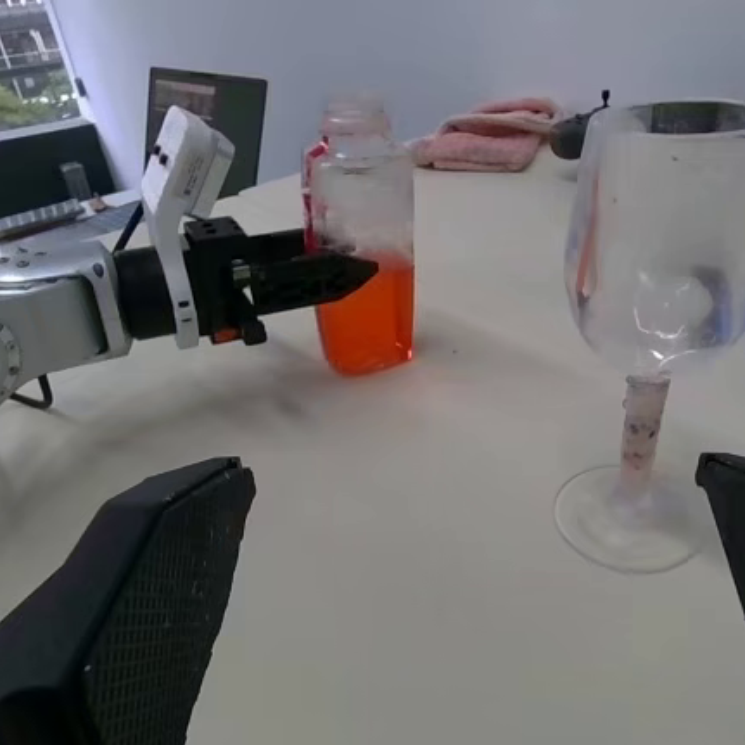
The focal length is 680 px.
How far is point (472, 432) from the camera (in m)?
0.37
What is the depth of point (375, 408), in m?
0.39
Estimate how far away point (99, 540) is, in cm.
7.2
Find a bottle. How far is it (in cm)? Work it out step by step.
Position in the image: (360, 173)
Opposite edges: (356, 95), (361, 374)
Size in the image = sqrt((361 - 356)^2 + (374 - 95)^2) = 279 px
Physical size: about 15.7 cm
Depth = focal length * physical size / size in the image = 680 * 15.7 / 279 = 38.3 cm
